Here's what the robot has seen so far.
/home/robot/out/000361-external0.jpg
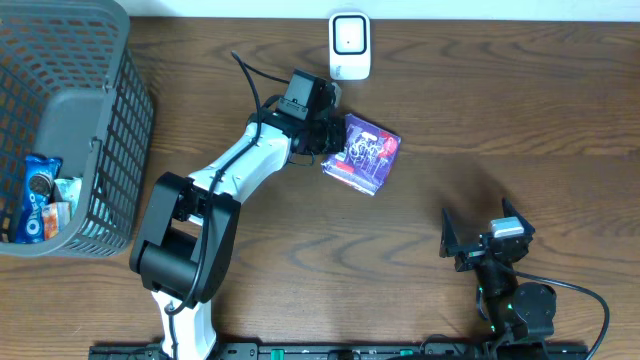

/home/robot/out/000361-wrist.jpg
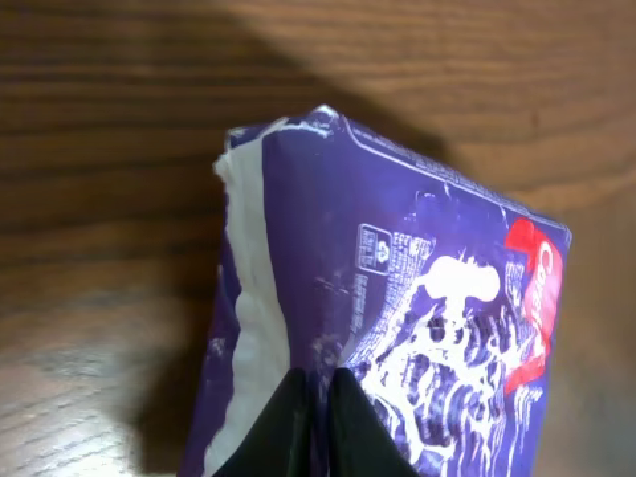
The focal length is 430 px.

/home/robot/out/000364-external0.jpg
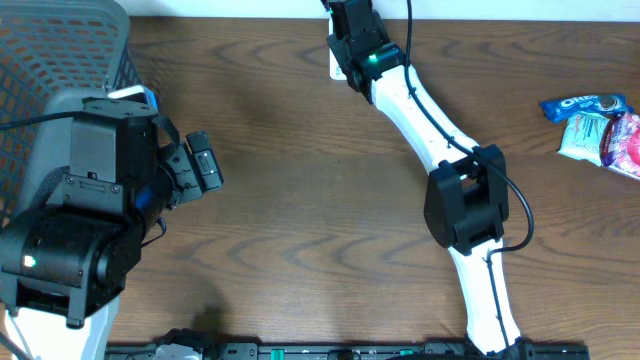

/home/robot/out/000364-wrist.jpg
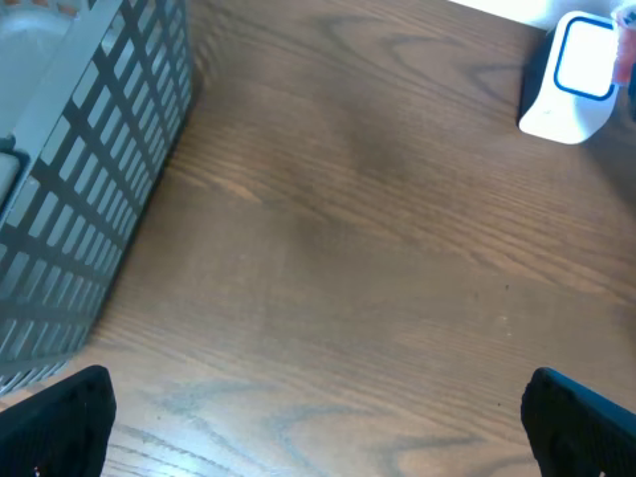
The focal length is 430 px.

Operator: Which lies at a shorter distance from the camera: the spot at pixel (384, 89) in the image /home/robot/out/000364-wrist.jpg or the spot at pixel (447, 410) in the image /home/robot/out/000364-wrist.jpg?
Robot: The spot at pixel (447, 410) in the image /home/robot/out/000364-wrist.jpg.
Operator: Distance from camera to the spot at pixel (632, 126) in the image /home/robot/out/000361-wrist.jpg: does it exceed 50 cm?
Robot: No.
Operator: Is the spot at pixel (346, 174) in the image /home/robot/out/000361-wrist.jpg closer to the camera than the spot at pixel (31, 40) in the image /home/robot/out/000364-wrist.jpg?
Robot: Yes.
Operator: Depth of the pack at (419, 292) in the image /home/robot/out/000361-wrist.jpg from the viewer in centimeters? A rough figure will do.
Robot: ~11 cm.
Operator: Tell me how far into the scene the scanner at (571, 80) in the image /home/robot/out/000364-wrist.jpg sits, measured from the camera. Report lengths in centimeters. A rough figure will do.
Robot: ~48 cm.
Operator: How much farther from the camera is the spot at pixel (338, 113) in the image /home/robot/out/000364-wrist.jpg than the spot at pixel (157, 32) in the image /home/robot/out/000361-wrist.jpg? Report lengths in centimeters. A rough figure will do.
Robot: 39 cm.
